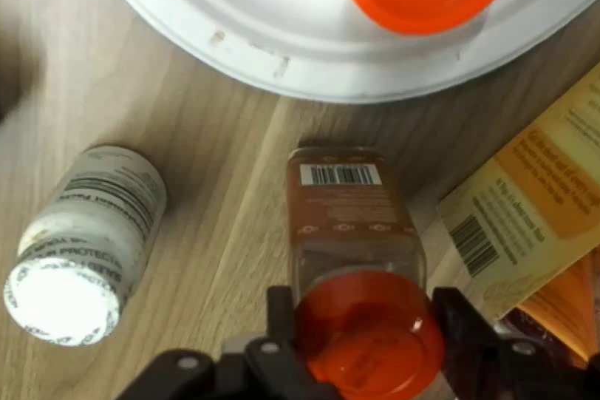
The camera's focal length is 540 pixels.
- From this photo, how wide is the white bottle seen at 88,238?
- approx. 0.042 m
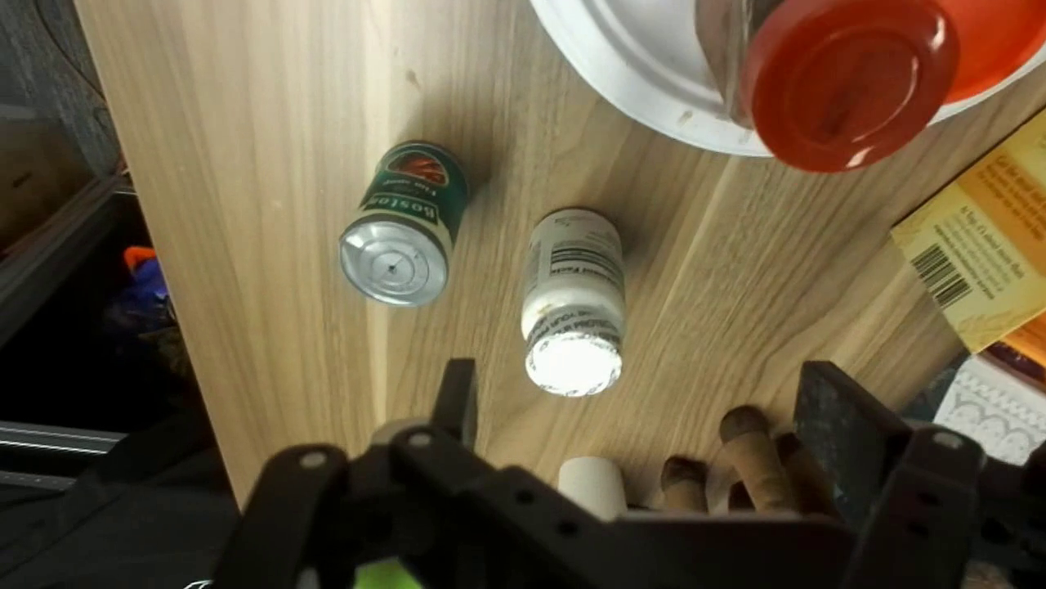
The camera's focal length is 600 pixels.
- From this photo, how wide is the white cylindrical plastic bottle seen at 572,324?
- approx. 0.042 m
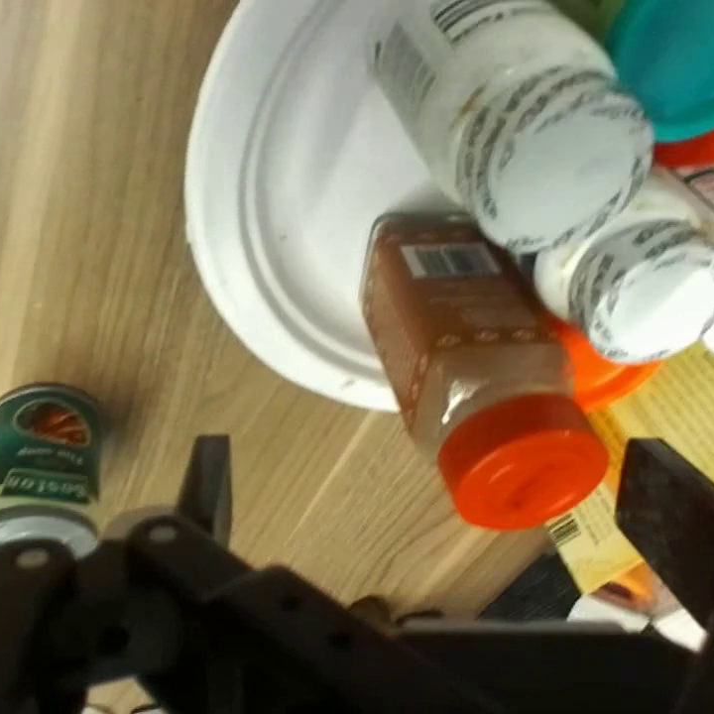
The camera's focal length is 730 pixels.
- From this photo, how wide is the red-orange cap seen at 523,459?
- approx. 0.040 m
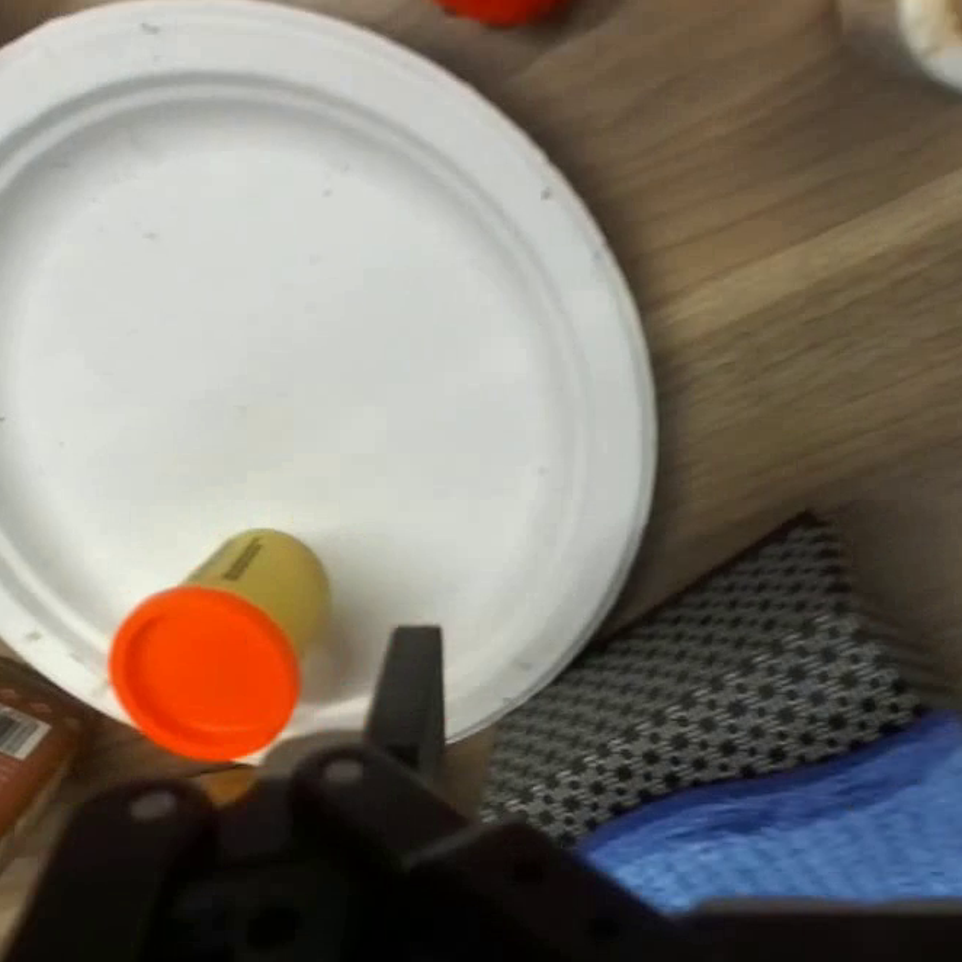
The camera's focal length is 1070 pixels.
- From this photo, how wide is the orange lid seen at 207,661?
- approx. 0.049 m
